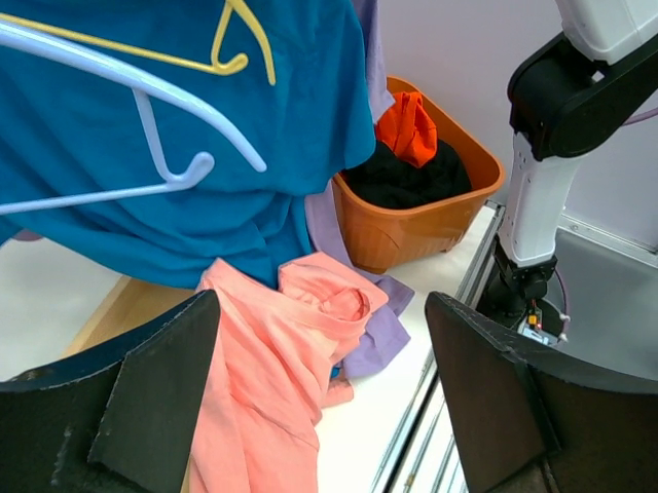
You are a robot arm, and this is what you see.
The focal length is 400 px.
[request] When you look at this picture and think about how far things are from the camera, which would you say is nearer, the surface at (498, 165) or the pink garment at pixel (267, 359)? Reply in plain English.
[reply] Comparing the surface at (498, 165) with the pink garment at pixel (267, 359), the nearer to the camera is the pink garment at pixel (267, 359).
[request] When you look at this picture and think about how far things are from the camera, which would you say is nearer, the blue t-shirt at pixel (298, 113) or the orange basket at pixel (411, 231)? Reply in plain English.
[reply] Comparing the blue t-shirt at pixel (298, 113) with the orange basket at pixel (411, 231), the nearer to the camera is the blue t-shirt.
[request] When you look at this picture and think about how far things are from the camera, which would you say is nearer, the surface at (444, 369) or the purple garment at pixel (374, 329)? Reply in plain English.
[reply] Comparing the surface at (444, 369) with the purple garment at pixel (374, 329), the nearer to the camera is the surface at (444, 369).
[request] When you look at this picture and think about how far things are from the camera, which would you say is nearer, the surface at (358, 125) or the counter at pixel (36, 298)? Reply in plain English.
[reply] Comparing the surface at (358, 125) with the counter at pixel (36, 298), the nearer to the camera is the surface at (358, 125).
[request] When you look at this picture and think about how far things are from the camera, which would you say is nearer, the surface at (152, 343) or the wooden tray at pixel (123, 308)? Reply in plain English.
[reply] Comparing the surface at (152, 343) with the wooden tray at pixel (123, 308), the nearer to the camera is the surface at (152, 343).
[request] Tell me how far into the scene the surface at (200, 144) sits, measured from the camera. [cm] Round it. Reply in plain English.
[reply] The estimated depth of the surface at (200, 144) from the camera is 40 centimetres.
